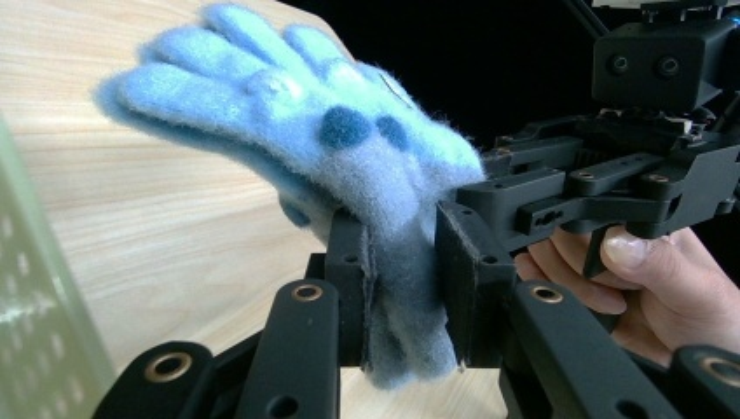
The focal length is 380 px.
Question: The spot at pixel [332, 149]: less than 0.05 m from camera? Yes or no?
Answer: No.

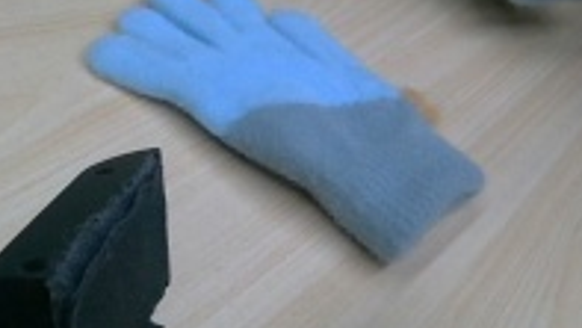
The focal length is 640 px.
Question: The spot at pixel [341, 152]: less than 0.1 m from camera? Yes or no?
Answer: No.

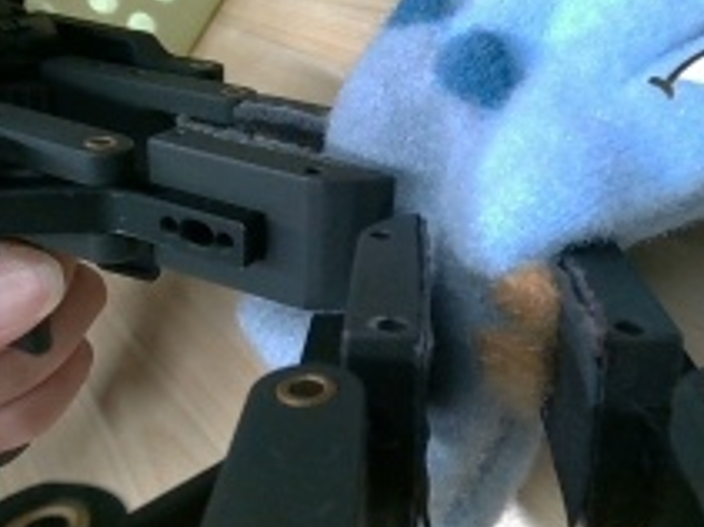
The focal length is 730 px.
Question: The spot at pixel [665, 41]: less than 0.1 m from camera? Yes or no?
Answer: Yes.

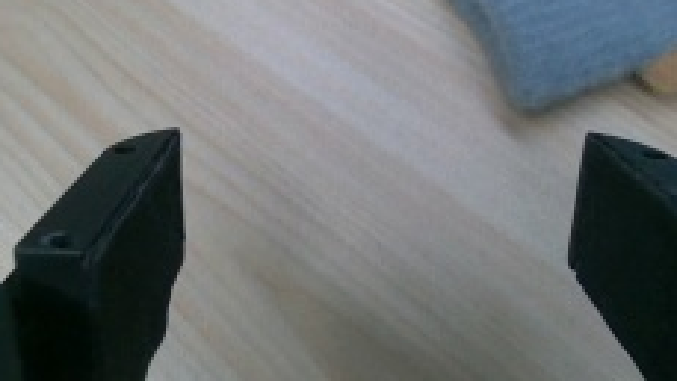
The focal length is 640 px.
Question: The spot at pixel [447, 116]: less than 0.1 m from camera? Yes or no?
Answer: No.

